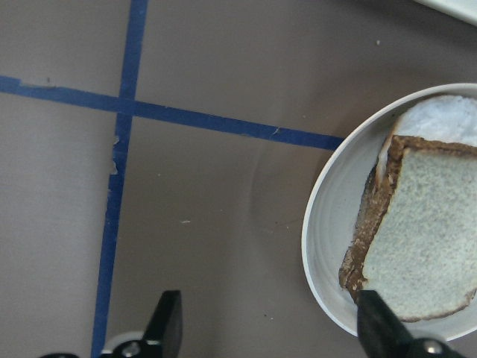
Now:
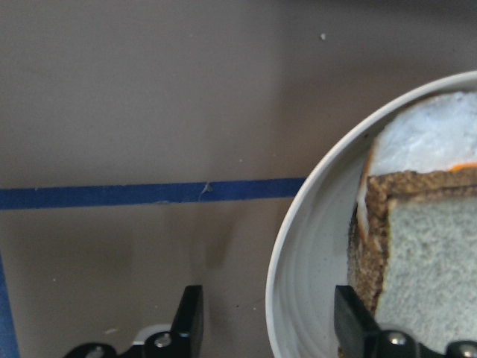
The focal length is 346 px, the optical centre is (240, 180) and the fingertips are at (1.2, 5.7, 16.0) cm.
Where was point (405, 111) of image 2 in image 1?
[422, 101]
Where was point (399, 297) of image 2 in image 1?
[396, 220]
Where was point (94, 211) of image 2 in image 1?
[198, 131]
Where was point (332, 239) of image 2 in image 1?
[353, 186]
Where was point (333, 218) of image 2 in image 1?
[357, 171]
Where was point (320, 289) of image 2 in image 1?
[337, 221]
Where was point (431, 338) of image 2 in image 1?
[409, 258]
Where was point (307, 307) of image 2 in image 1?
[325, 232]
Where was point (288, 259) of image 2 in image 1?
[321, 193]
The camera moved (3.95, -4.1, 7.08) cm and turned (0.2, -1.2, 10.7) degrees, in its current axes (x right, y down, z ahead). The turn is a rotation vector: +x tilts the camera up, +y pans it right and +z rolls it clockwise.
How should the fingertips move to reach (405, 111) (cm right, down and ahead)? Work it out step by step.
Same point in image 1: (422, 101)
Lens distortion: small
Corrected for the turn = (422, 101) rotated by (-0.2, 1.2, -10.7) degrees = (413, 68)
Shift in y = 68 − 111 = -43 px
Pixels from centre = 68 − 180 = -112 px
Depth = (focal length × move down − pixels from centre × move ahead) / shift = (346 × (-4.1) − (-112) × 7.08) / (-43) = (-1418.6 − (-792.96)) / (-43) = -625.64 / (-43) = 14.5 cm
Right of the camera = (x − centre x) × depth / focal length = (405 − 240) × 14.5 / 346 = 6.9 cm
Down from the camera = (y − centre y) × depth / focal length = (111 − 180) × 14.5 / 346 = -2.9 cm
From the fingertips = (right, down, depth) − fingertips = (6.9, -2.9, 14.5) − (1.2, 5.7, 16.0) = (5.7, -8.6, -1.5) cm
Would closing now pinch that exact spot? no
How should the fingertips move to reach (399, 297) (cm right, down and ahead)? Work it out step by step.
Same point in image 1: (396, 220)
Lens distortion: small
Corrected for the turn = (396, 220) rotated by (-0.2, 1.2, -10.7) degrees = (410, 191)
Shift in y = 191 − 297 = -106 px
Pixels from centre = 191 − 180 = 11 px
Depth = (focal length × move down − pixels from centre × move ahead) / shift = (346 × (-4.1) − 11 × 7.08) / (-106) = (-1418.6 − 77.88) / (-106) = -1496.48 / (-106) = 14.1 cm
Right of the camera = (x − centre x) × depth / focal length = (399 − 240) × 14.1 / 346 = 6.5 cm
Down from the camera = (y − centre y) × depth / focal length = (297 − 180) × 14.1 / 346 = 4.8 cm
From the fingertips = (right, down, depth) − fingertips = (6.5, 4.8, 14.1) − (1.2, 5.7, 16.0) = (5.3, -0.9, -1.9) cm
Would closing now pinch that exact spot? no
